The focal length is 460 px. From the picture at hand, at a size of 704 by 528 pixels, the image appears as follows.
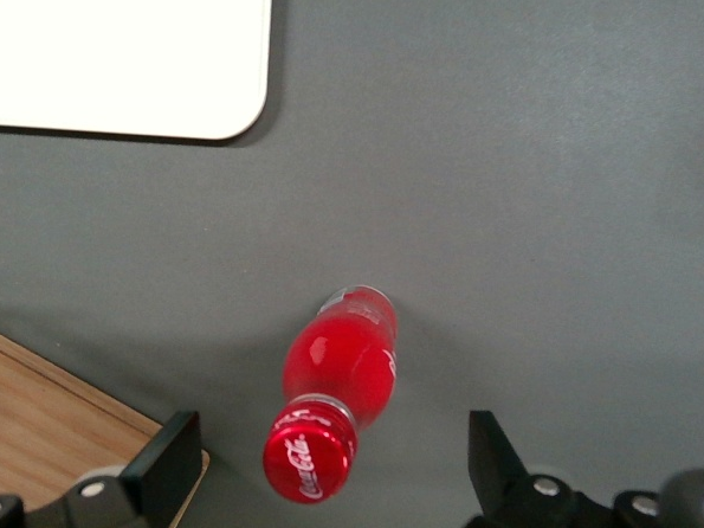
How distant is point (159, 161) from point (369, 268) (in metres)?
0.163

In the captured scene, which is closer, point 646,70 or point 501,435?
point 501,435

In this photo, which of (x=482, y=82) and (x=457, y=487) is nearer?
(x=482, y=82)

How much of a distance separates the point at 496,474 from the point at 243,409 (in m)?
0.260

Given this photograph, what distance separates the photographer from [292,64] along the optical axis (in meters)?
0.303

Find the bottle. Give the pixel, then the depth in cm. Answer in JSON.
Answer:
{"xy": [334, 380], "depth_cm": 18.0}

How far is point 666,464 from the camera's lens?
0.315 m

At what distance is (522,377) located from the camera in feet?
1.033

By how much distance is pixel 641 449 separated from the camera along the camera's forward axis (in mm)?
315

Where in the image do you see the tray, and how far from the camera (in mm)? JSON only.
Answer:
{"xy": [127, 49], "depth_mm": 306}

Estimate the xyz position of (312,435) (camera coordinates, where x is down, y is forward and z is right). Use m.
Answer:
(0.052, 0.139, -0.012)

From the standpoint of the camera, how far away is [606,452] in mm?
317

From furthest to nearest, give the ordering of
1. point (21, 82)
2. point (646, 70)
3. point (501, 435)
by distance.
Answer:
point (21, 82) → point (646, 70) → point (501, 435)

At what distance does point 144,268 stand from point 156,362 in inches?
2.73

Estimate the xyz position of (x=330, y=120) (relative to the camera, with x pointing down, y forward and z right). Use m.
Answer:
(-0.096, 0.305, -0.014)

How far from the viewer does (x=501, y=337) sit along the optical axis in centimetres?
31.3

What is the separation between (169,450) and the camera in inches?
4.77

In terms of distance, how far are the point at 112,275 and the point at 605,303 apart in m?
0.344

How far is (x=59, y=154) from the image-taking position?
12.57 inches
